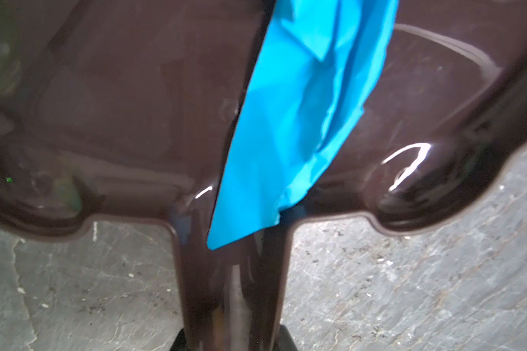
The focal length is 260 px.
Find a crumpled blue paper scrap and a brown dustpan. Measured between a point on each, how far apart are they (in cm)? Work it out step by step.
Crumpled blue paper scrap: pixel (304, 109), depth ≈ 6.4 cm
Brown dustpan: pixel (110, 97), depth ≈ 6.8 cm
Offset in the image plane ≈ 5.0 cm
Depth offset = 6.8 - 6.4 = 0.4 cm
Distance = √(offset in the image plane² + depth offset²) = √(5.0² + 0.4²) = 5.0 cm
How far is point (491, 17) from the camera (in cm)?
6.3
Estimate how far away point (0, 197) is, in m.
0.08
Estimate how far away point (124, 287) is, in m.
0.10
